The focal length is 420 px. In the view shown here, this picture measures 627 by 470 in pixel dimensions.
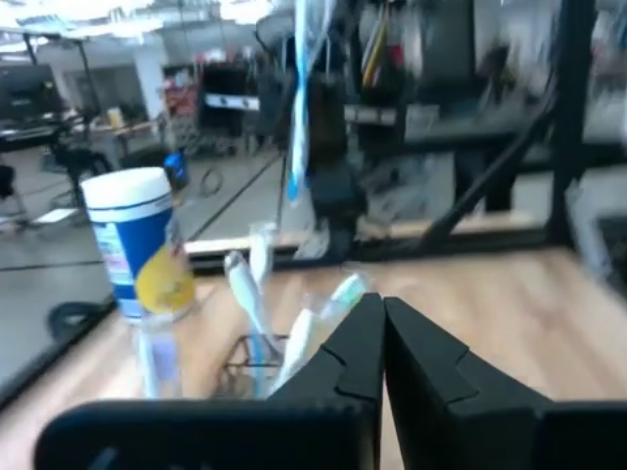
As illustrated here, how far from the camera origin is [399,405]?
8.4 cm

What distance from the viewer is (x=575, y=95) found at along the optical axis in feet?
2.06

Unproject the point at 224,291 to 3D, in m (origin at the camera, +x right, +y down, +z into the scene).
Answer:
(-0.148, 0.095, 0.720)

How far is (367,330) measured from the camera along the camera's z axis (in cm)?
8.3

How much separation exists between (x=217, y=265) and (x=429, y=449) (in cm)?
73.7

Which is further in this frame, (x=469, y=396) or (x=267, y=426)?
(x=469, y=396)

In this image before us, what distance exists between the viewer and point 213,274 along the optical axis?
0.79 metres

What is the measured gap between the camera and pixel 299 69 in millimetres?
365

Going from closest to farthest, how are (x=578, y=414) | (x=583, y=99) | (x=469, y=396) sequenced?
(x=578, y=414), (x=469, y=396), (x=583, y=99)

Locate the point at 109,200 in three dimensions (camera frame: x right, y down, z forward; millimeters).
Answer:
(-269, -46, 577)

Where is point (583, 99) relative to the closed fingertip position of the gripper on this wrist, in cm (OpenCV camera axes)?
(40.2, -23.1, 51.8)

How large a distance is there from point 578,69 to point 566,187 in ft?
0.60

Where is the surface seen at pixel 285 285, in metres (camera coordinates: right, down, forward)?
(-0.045, 0.083, 0.701)

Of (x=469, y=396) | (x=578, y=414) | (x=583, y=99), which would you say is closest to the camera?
(x=578, y=414)

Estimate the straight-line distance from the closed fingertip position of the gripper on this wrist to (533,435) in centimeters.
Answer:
7.2

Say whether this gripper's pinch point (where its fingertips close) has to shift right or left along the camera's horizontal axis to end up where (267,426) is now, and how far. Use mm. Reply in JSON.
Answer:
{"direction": "left", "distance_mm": 22}

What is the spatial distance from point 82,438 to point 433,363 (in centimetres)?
5.0

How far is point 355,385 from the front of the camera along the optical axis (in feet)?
0.20

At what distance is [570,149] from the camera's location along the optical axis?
2.146 ft

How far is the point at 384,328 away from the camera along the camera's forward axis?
0.09 m

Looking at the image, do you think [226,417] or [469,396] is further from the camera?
[469,396]

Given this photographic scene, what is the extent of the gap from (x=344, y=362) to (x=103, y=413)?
4.0 centimetres

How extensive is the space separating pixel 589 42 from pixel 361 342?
725 mm

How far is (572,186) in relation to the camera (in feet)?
2.19

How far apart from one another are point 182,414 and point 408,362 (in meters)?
0.05

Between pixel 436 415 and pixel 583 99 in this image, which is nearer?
pixel 436 415

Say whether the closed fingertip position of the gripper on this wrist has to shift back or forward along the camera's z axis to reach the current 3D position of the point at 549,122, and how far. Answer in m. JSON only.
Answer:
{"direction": "forward", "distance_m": 0.546}
